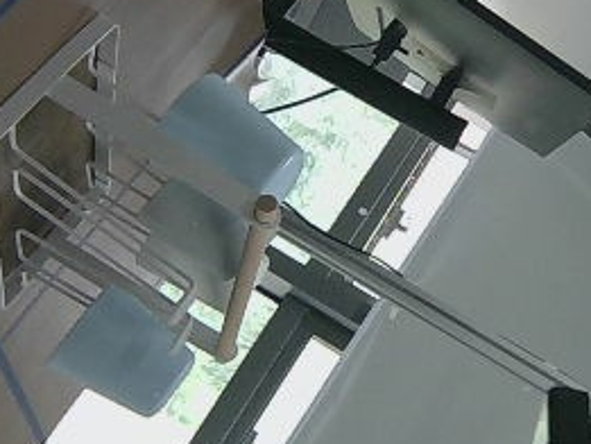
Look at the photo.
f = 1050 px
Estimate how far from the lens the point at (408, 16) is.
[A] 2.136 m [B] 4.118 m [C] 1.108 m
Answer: [C] 1.108 m
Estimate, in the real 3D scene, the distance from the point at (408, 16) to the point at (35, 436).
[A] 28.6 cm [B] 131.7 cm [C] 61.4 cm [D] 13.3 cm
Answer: [C] 61.4 cm
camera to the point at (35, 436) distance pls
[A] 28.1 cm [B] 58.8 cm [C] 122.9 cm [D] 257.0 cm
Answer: [C] 122.9 cm
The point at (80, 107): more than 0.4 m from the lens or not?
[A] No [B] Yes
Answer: [B] Yes
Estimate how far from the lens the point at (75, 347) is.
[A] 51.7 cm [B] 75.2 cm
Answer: [B] 75.2 cm
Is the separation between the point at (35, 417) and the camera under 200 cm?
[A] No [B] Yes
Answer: [B] Yes
